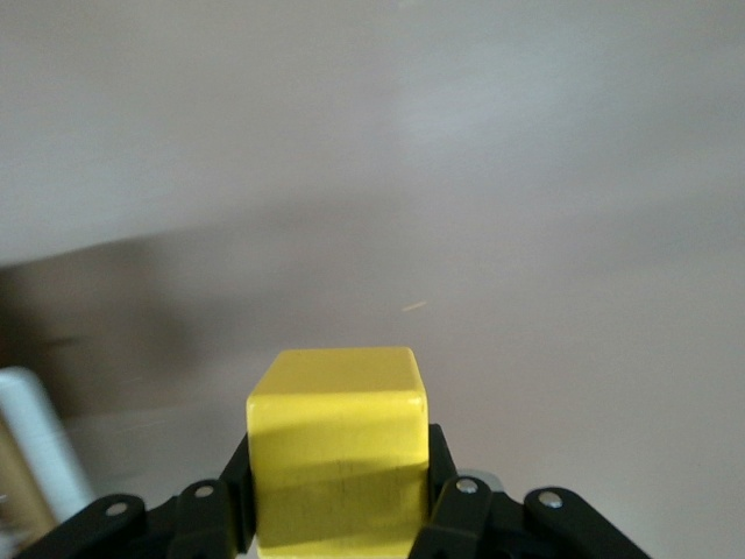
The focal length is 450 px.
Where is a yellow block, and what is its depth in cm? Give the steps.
Pixel: (340, 453)
Endpoints: (250, 456), (427, 451)
Apparent size = √((427 − 250)² + (456 − 451)²) = 177 px
True size ≈ 4.7 cm
Distance from the camera = focal length × true size ÷ apparent size = 450 × 4.7 ÷ 177 = 11.9 cm
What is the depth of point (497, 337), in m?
0.464
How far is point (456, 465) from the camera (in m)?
0.505
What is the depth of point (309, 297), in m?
0.454
